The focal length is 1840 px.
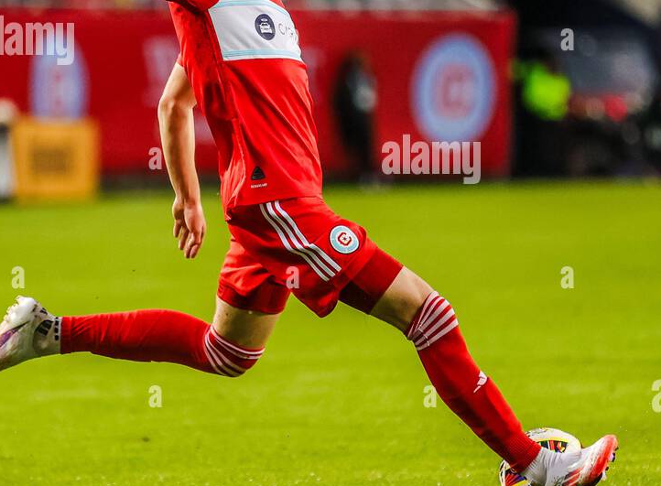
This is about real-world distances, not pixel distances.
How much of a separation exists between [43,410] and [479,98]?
59.3 feet

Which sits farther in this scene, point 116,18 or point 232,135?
point 116,18

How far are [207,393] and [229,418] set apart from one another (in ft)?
3.01

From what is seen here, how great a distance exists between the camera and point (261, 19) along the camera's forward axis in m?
6.30

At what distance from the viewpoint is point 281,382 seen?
402 inches

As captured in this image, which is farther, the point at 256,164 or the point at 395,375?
the point at 395,375

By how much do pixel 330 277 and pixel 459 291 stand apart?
7594 millimetres

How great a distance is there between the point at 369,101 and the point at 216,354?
1898 cm

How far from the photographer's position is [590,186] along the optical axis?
26308 mm

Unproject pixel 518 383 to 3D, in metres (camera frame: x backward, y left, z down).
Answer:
(-9.71, -0.99, 0.75)

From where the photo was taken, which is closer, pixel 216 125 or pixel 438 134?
pixel 216 125

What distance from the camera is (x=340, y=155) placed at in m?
26.1

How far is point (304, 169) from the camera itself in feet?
20.8

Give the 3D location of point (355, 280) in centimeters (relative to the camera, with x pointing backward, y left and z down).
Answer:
(-625, -9, 13)

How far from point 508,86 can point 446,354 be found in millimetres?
21086

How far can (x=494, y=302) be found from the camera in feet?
43.3

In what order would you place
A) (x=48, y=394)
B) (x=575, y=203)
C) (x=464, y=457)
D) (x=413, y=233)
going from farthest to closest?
(x=575, y=203) → (x=413, y=233) → (x=48, y=394) → (x=464, y=457)

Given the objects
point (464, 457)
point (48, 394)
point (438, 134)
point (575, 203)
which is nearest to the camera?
point (464, 457)

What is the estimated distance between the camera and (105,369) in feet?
36.2

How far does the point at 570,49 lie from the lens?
29.2 meters

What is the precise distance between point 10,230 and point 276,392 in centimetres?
985

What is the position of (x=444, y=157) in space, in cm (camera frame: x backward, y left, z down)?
(-2733, -170, -127)

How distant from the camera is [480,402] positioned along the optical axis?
6374 millimetres
